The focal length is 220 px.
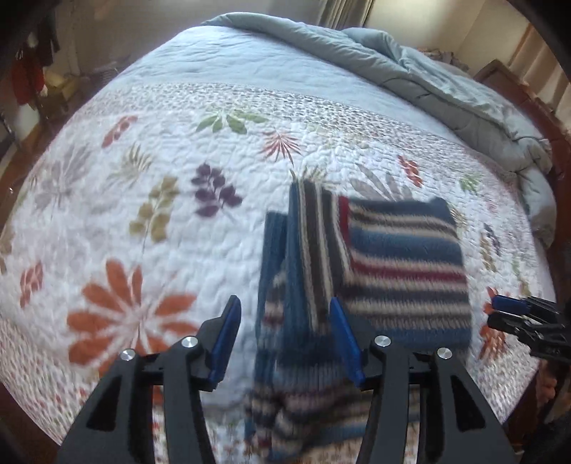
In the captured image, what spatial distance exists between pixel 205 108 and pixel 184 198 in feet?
0.793

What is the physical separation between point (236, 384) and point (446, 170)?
2.046 ft

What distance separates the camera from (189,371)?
0.061 m

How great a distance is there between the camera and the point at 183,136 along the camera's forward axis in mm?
304

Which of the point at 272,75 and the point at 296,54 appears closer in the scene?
the point at 272,75

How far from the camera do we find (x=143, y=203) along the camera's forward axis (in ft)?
0.765

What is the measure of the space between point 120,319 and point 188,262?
0.101 m

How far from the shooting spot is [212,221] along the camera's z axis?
0.812 feet

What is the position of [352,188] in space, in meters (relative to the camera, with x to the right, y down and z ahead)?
(0.105, -0.085, 0.325)

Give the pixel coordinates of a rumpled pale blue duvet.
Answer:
(410,57)

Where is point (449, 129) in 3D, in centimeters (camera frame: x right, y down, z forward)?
(63.1, -43.7, 57.8)

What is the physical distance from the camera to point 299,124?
0.392 metres

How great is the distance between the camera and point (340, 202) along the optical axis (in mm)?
213

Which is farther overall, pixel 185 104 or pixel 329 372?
pixel 185 104

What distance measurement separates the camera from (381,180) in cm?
35.1

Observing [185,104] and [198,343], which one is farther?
[185,104]

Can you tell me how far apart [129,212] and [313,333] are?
252 mm

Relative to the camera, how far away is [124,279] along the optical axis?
0.188m
